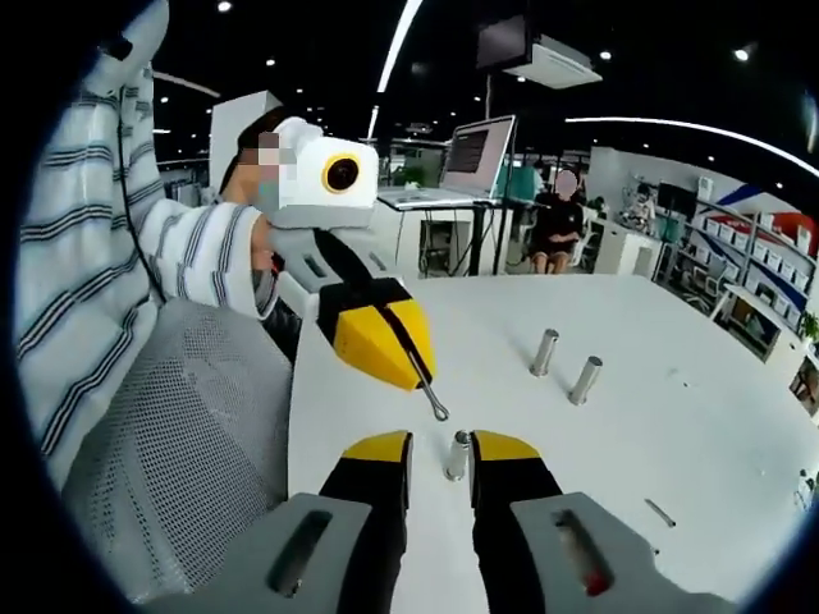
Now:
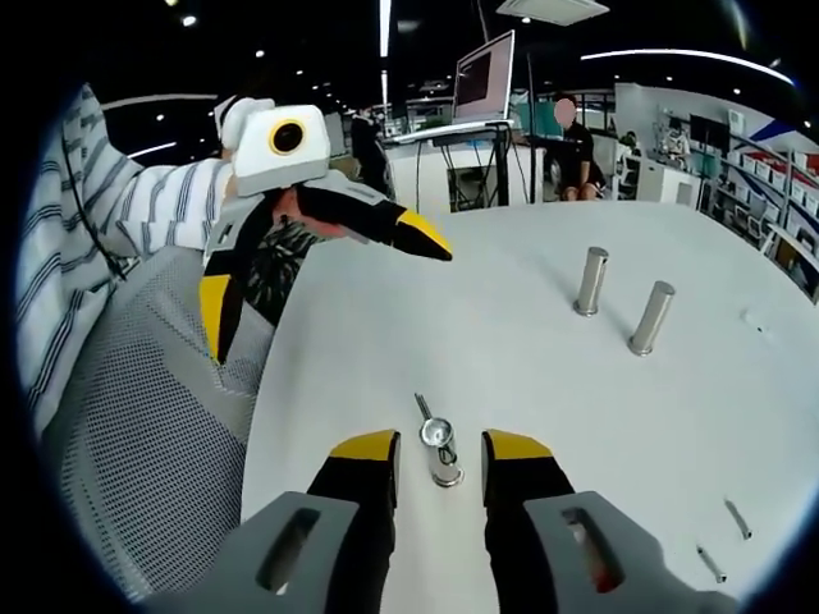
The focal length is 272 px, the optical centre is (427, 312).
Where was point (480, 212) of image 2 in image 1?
[455, 281]
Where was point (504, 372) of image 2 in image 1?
[481, 413]
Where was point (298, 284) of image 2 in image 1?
[307, 331]
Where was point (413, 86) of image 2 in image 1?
[400, 125]
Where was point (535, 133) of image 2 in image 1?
[509, 196]
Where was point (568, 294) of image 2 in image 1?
[526, 359]
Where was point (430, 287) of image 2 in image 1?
hidden
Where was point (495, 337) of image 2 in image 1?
[473, 388]
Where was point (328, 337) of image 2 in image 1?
[345, 378]
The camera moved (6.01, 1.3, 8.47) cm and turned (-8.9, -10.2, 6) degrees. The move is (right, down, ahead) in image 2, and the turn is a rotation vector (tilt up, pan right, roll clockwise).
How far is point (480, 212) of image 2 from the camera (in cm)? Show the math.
Match in image 1: (455, 281)
Lens distortion: small
Without the rotation = (455, 281) rotated by (8.9, 10.2, -6) degrees = (501, 230)
Disparity in x = 501 - 480 = 21 px
Pixels from centre = 501 - 427 = 74 px
Depth = (focal length · move right - pixels from centre · move ahead) / disparity = (272 · 6.01 - 74 · 8.47) / 21 = (1634.72 - 626.78) / 21 = 1007.94 / 21 = 48.0 cm
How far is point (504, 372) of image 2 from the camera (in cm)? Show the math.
Match in image 1: (481, 413)
Lens distortion: small
Without the rotation = (481, 413) rotated by (8.9, 10.2, -6) degrees = (539, 363)
Disparity in x = 539 - 504 = 35 px
Pixels from centre = 539 - 427 = 112 px
Depth = (focal length · move right - pixels from centre · move ahead) / disparity = (272 · 6.01 - 112 · 8.47) / 35 = (1634.72 - 948.64) / 35 = 686.08 / 35 = 19.6 cm
